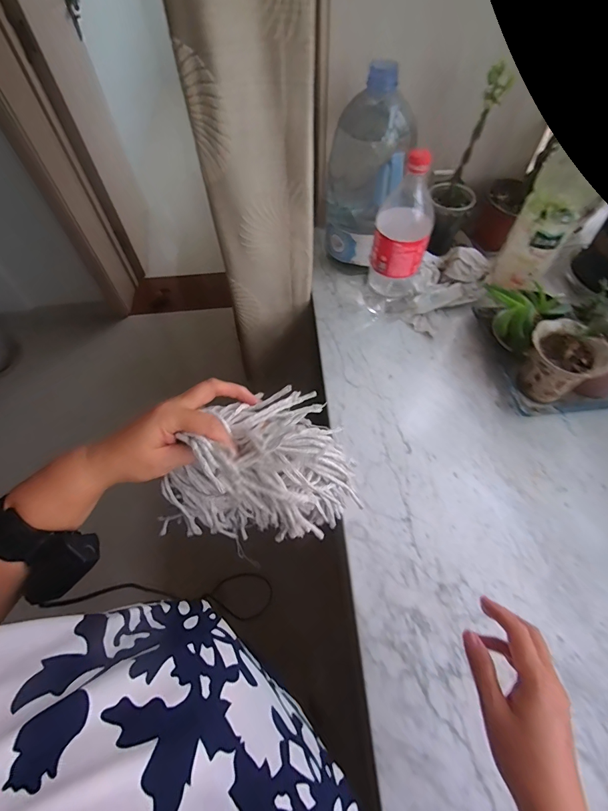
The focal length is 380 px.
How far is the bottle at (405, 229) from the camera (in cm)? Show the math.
Opposite edges: (423, 148), (382, 309)
Real span ≈ 27.8 cm
Span in the image = sqrt((423 - 382)^2 + (309 - 148)^2) = 166 px
Distance = focal length * real span / span in the image = 380 * 27.8 / 166 = 63.6 cm
